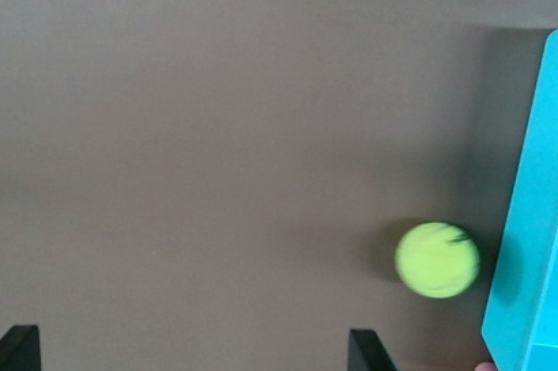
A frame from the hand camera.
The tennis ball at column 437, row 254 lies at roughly 17.3 inches from the camera.
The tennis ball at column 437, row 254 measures 2.6 inches across.
